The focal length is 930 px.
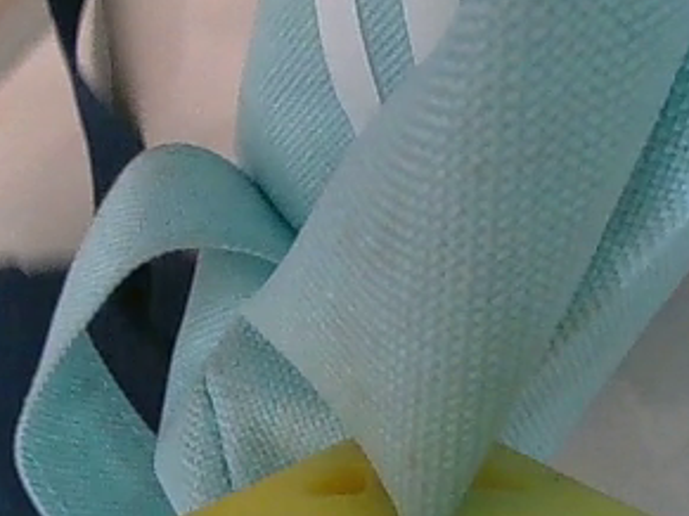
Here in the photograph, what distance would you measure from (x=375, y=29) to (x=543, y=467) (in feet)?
0.153

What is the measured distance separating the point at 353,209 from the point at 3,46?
29.5 centimetres

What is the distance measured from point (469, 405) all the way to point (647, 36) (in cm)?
3.1

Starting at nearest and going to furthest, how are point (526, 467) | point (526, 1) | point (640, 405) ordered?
1. point (526, 1)
2. point (526, 467)
3. point (640, 405)

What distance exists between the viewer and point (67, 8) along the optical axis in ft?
0.862

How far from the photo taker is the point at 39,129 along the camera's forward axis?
1.017 feet

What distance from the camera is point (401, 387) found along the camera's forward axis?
0.075 m

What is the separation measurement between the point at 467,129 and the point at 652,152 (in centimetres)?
2.3

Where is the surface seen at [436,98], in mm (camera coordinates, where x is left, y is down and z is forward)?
(-7, -12, 68)

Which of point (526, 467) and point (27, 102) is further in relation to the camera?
point (27, 102)

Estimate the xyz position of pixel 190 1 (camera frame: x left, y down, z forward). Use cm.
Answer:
(3.9, -6.6, 23.6)

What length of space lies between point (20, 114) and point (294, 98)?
0.773ft

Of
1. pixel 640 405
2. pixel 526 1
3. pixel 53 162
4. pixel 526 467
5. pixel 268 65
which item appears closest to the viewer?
pixel 526 1

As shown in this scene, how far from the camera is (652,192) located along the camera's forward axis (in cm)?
8.2

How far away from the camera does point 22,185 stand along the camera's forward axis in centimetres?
32.4

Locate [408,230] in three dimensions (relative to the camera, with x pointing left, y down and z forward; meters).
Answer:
(-0.005, -0.002, 0.072)

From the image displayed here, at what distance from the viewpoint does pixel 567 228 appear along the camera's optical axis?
70 mm

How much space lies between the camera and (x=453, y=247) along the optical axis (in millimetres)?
70

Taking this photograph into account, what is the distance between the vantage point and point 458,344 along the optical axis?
0.238 ft

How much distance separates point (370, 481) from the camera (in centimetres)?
8.3

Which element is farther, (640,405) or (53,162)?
(53,162)

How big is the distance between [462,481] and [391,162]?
1.07 inches

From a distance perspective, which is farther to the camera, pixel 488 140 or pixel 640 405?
pixel 640 405
